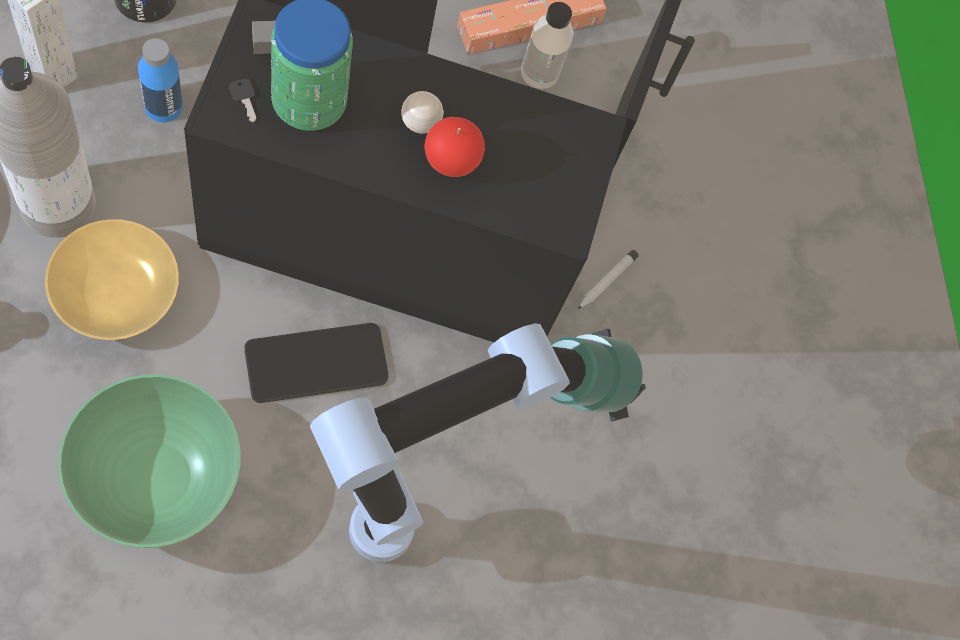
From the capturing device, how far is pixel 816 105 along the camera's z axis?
1.912 m

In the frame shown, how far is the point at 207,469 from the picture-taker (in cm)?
161.7

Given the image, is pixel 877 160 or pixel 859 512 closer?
pixel 859 512

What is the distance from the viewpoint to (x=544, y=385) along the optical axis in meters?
1.285

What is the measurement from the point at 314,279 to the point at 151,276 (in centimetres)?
19.1

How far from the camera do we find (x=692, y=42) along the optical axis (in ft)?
5.490

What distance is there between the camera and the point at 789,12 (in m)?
1.959

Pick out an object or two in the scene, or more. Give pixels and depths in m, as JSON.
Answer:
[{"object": "cube", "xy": [262, 36], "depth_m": 1.476}]

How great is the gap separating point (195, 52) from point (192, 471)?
54.4cm

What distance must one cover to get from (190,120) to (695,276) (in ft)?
2.208

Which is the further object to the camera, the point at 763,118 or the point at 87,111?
the point at 763,118

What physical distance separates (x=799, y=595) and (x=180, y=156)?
2.971ft

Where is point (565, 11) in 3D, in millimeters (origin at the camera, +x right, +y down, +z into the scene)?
(103, -373, 1745)

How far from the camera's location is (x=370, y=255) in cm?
160.1

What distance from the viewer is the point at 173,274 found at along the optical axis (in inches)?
65.86

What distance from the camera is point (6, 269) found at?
1.682m

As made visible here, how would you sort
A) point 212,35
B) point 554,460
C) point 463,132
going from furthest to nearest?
point 212,35 > point 554,460 > point 463,132

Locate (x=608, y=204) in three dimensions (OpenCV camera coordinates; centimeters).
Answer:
(16.2, -14.6, 181.8)
